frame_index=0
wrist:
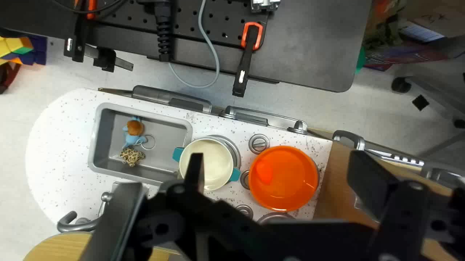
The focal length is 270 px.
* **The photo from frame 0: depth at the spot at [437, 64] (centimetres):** 118.9
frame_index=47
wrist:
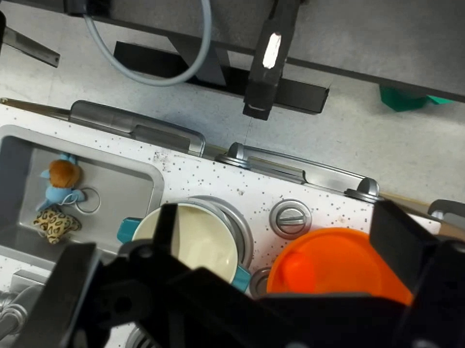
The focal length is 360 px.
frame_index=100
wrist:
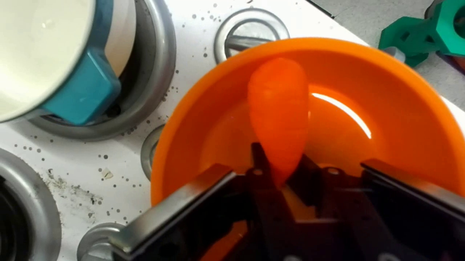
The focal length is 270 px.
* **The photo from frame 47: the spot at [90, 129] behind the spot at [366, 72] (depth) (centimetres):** 24.8
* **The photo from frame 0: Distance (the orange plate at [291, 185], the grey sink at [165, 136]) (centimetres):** 36.4
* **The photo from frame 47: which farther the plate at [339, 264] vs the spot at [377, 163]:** spot at [377, 163]
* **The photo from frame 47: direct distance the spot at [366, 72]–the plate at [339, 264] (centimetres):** 29.0
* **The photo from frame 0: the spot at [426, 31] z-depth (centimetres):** 77.9
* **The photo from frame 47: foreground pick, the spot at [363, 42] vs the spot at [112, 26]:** spot at [363, 42]
